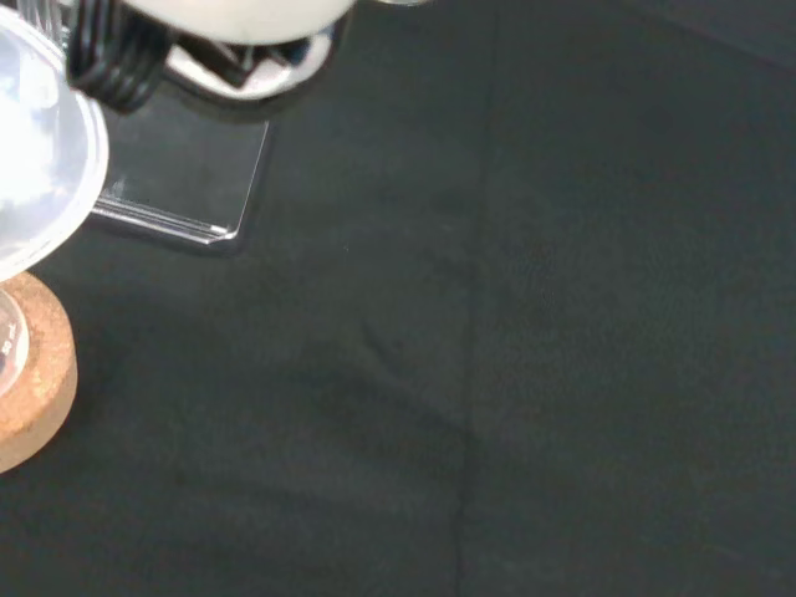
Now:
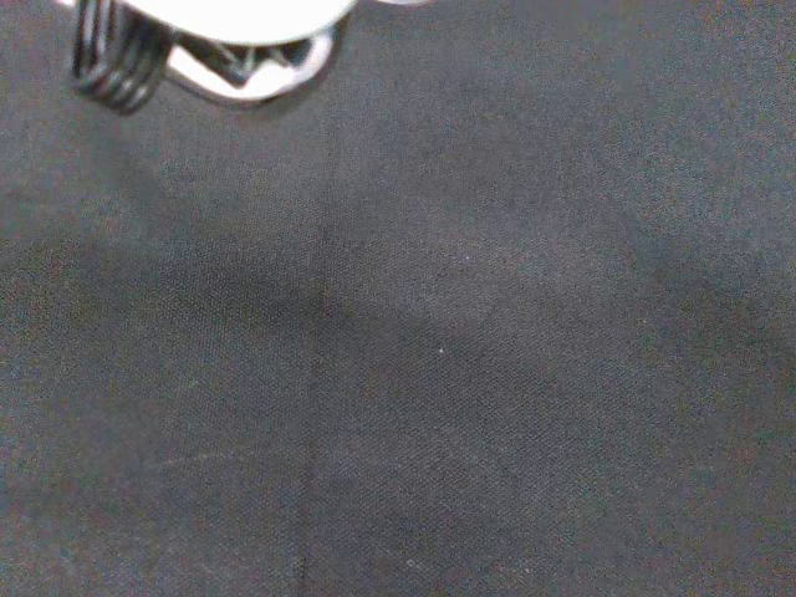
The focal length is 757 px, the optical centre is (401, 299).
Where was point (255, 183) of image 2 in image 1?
[436, 343]
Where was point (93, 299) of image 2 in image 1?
[360, 398]
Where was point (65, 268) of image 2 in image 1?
[345, 379]
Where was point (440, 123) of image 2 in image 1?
[531, 320]
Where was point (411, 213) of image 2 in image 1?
[515, 371]
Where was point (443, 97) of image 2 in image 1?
[532, 304]
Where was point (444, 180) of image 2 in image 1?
[532, 355]
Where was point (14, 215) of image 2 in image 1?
[318, 345]
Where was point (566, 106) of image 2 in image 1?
[597, 319]
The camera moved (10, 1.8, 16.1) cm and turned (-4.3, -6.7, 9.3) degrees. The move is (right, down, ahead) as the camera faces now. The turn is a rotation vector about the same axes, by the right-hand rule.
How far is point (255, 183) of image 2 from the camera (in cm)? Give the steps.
Same point in image 1: (436, 343)
Lens distortion: small
Without the rotation = (436, 343) rotated by (4.3, 6.7, -9.3) degrees = (527, 273)
Shift in x = 527 − 255 = 272 px
Pixels from centre = 527 − 401 = 126 px
Depth = (focal length × move right − pixels from centre × move ahead) ÷ shift = (757 × 10 − 126 × 16.1) ÷ 272 = (7570 − 2028.6) ÷ 272 = 5541.4 ÷ 272 = 20.4 cm
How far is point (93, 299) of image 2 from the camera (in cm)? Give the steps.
Same point in image 1: (360, 398)
Lens distortion: small
Without the rotation = (360, 398) rotated by (4.3, 6.7, -9.3) degrees = (460, 339)
Shift in x = 460 − 93 = 367 px
Pixels from centre = 460 − 401 = 59 px
Depth = (focal length × move right − pixels from centre × move ahead) ÷ shift = (757 × 10 − 59 × 16.1) ÷ 367 = (7570 − 949.9) ÷ 367 = 6620.1 ÷ 367 = 18.0 cm
